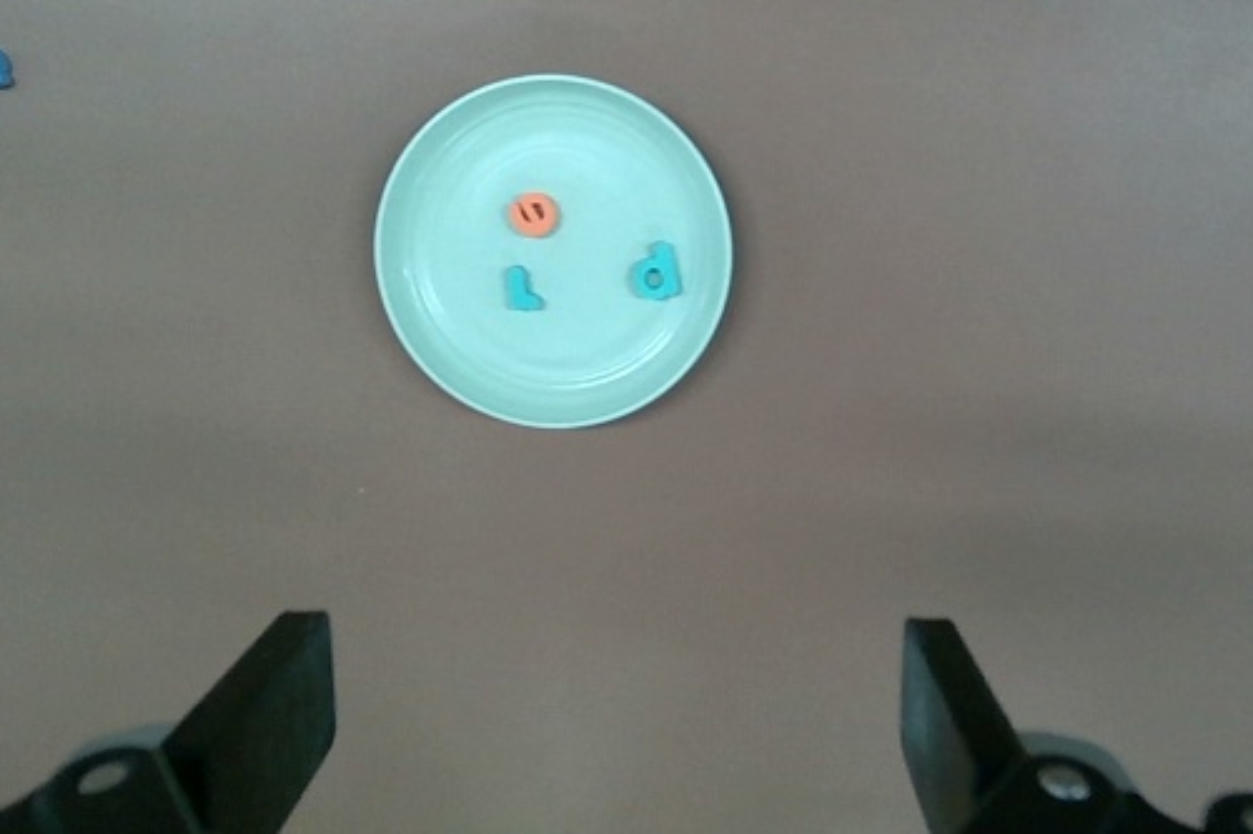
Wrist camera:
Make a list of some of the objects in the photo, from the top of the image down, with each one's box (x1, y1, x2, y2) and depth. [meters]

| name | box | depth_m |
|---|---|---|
| light green plate | [373, 75, 732, 428] | 0.567 |
| blue letter | [629, 243, 682, 301] | 0.560 |
| blue letter | [504, 265, 546, 311] | 0.561 |

